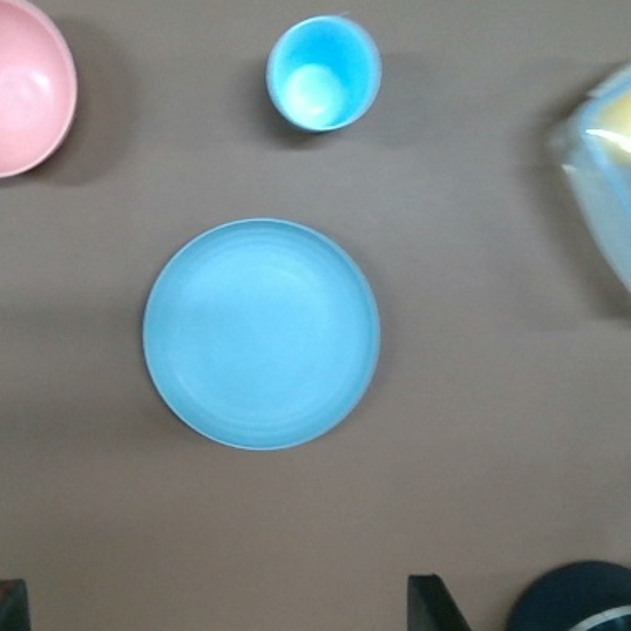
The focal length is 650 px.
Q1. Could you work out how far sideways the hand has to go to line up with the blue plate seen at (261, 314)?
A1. Maybe 1.3 cm right.

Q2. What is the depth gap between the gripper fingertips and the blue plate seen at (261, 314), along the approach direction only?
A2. 41.0 cm from the fingertips.

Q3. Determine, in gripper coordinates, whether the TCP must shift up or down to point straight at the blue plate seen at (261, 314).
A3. It's up in the gripper's frame.

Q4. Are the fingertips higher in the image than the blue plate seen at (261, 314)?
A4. No.

